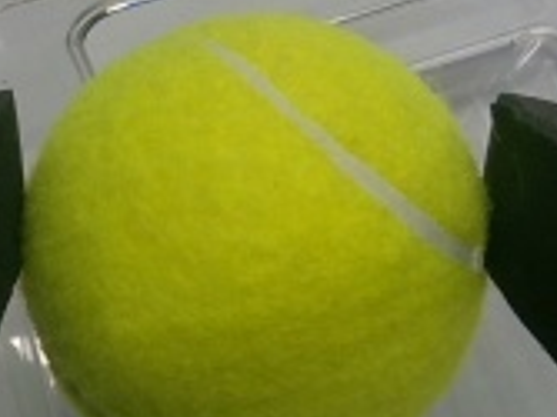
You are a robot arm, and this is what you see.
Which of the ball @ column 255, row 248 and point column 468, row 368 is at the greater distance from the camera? Point column 468, row 368.
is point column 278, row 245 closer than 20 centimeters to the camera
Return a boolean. True
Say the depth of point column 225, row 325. 8.7 centimeters.
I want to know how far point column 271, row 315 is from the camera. 8.7 centimeters.
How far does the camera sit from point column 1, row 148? 9.8 centimeters.
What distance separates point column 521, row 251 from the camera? 10.3 centimeters.
